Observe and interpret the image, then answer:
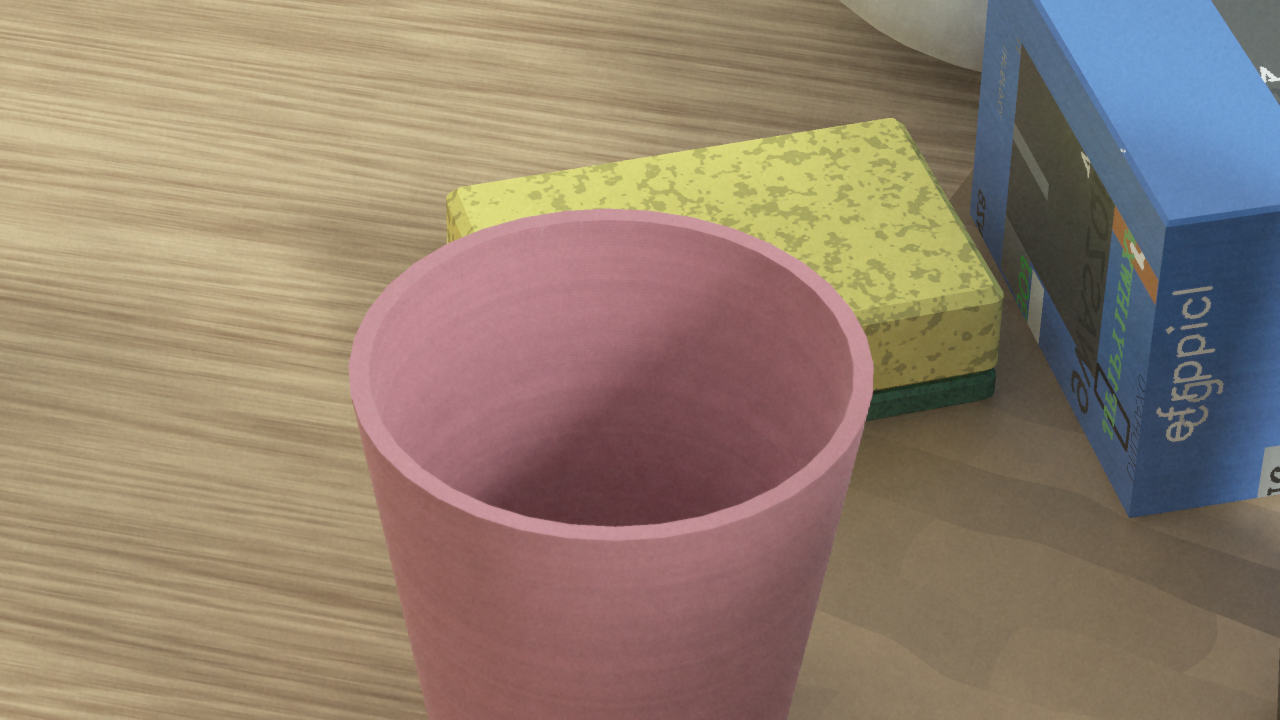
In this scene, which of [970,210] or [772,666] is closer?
[772,666]

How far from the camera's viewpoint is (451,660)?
1.873 ft

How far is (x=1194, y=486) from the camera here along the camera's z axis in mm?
660

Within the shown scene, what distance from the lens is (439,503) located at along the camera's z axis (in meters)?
0.542

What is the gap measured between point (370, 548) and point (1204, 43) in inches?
6.75

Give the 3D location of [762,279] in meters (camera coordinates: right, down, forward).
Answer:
(0.019, -0.013, 0.589)

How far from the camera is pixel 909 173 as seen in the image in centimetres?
69.8

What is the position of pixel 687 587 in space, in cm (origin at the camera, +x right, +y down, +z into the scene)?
(0.7, 3.3, 54.5)

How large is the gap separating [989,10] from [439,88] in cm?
12.5

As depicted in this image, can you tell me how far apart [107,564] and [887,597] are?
5.32 inches

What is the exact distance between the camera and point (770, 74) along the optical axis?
769mm

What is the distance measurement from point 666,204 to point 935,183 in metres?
0.051

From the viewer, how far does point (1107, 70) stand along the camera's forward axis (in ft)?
2.147

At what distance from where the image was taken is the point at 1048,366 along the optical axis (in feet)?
2.280

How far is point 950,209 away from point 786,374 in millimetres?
109

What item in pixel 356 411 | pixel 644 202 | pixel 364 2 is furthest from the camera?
pixel 364 2

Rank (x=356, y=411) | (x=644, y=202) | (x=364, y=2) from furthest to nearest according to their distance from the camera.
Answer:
(x=364, y=2) > (x=644, y=202) > (x=356, y=411)

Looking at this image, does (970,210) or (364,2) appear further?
(364,2)

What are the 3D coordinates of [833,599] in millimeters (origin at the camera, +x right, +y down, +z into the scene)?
(33, 41, 645)

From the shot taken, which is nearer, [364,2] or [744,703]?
[744,703]

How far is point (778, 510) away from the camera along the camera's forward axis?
543 mm

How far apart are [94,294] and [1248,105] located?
220 mm

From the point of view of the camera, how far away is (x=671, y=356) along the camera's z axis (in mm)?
605
